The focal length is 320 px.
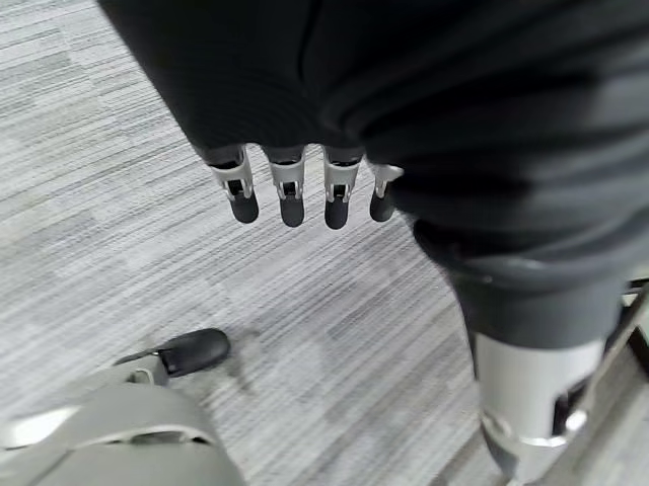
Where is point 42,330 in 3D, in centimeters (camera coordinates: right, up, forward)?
(-46.7, -10.9, 51.1)

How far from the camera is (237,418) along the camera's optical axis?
564 millimetres

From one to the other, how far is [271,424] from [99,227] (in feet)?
1.534

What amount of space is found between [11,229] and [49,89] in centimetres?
27.1

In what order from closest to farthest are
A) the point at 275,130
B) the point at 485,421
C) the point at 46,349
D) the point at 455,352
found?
1. the point at 275,130
2. the point at 485,421
3. the point at 46,349
4. the point at 455,352

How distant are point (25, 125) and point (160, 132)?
22.1 centimetres

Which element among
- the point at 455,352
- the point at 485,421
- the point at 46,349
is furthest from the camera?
the point at 455,352

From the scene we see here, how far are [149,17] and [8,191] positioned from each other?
2.320 ft

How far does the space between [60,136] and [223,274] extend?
38.2 centimetres

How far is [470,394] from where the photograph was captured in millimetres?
697

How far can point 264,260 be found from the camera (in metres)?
0.625

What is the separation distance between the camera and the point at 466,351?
712mm

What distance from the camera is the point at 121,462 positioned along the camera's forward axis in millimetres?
171

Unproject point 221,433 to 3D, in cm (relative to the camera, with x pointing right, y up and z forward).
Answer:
(-19.0, -29.9, 55.3)

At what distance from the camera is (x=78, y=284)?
53.6cm

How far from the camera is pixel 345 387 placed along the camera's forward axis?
0.625 m

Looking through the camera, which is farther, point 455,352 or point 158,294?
point 455,352

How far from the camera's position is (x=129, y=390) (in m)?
0.254

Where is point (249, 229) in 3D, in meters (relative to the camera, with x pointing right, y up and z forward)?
(-0.161, 0.067, 0.628)

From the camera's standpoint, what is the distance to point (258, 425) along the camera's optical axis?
571 mm

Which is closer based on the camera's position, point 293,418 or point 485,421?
point 485,421

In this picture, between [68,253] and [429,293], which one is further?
[429,293]

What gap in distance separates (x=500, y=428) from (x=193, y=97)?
0.130 meters
